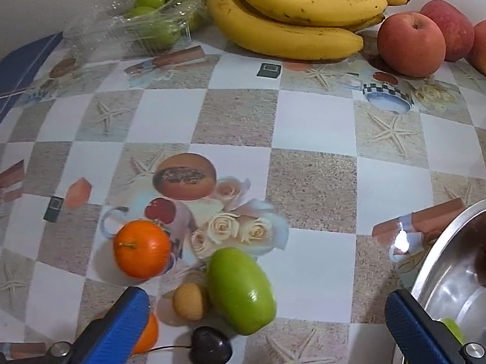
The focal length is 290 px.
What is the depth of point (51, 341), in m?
0.163
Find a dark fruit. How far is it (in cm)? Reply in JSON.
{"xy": [209, 344], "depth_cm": 14.9}
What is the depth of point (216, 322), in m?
0.170
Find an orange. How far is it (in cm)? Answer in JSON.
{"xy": [143, 248], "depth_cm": 16.1}
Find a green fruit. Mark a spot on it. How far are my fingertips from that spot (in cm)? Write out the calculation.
Where the fingertips would meet: pixel (264, 279), depth ~ 13.1 cm
Green fruit: pixel (240, 292), depth ~ 14.8 cm
Ahead = object depth - fingertip depth = 14.8 - 13.1 = 1.7 cm
Right of the fingertips ~ -1.3 cm
Down from the fingertips ~ 1.2 cm
Distance = sqrt(ahead**2 + right**2 + down**2) = sqrt(1.7**2 + (-1.3)**2 + 1.2**2) = 2.5 cm
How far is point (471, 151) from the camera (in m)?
0.208
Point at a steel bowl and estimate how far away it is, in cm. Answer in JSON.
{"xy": [479, 298], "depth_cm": 16.3}
